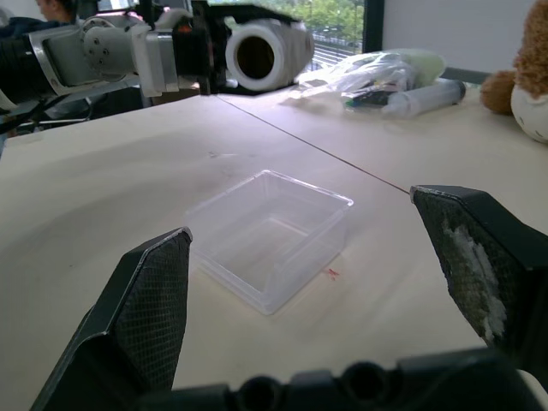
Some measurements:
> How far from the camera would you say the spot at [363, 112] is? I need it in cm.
Approx. 57.3 cm.
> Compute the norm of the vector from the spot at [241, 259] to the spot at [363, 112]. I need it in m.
Approx. 0.408 m.
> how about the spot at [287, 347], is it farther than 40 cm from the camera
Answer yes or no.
No.
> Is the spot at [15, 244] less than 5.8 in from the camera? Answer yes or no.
No.
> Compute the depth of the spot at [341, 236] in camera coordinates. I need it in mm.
Approx. 279 mm.
